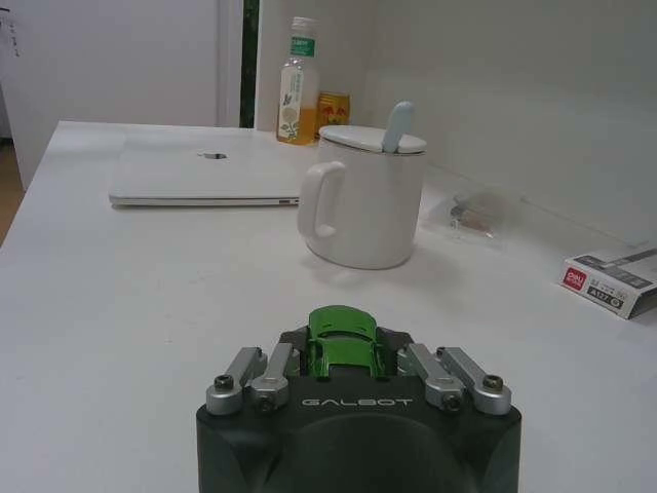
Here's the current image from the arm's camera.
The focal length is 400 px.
What depth would a depth sensor at the camera report for the point at x=542, y=157 in centimetres? Round it. Number only.
Answer:
49
is the camera less than 20 cm away from the point at x=449, y=254
Answer:
No.
Please compute the straight-line distance between the point at x=542, y=157 and the point at x=503, y=265. (Unit: centimetres) Round it. Number only.
Answer:
23
How far is the point at x=449, y=254 to the point at x=309, y=214 in centimetres? Round it. Number only.
Answer:
14
So how far is the point at x=428, y=270 from the point at x=217, y=19 in centimetres? Round it. Number only.
Answer:
188
